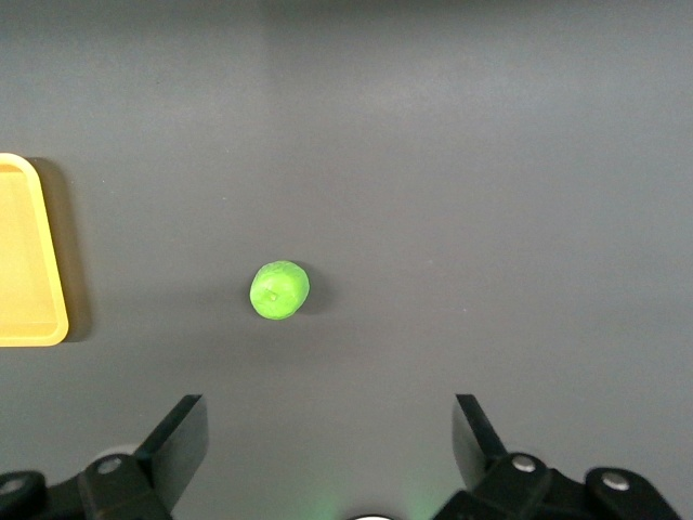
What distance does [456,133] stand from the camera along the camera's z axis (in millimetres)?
539

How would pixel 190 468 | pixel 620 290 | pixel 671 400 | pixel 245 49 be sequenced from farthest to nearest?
pixel 671 400 → pixel 620 290 → pixel 245 49 → pixel 190 468

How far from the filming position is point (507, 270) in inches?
22.82

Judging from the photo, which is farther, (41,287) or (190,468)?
(41,287)

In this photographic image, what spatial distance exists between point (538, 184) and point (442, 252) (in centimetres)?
15.4

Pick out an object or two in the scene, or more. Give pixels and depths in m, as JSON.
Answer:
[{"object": "apple", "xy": [279, 290], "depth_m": 0.526}]

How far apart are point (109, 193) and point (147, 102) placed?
0.438 feet

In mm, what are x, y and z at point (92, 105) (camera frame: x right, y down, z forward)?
(-333, -203, 539)

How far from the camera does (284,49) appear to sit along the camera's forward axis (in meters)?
0.519

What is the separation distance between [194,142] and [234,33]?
0.144 metres

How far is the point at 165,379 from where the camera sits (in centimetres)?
63.0

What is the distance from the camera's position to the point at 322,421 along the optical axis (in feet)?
2.104

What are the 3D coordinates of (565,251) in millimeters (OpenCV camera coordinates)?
(297, -13, 572)

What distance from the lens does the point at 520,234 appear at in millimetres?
568

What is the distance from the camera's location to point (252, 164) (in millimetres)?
553

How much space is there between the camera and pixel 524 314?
59.5 cm

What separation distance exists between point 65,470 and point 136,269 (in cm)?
37.2

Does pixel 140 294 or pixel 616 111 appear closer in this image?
pixel 616 111
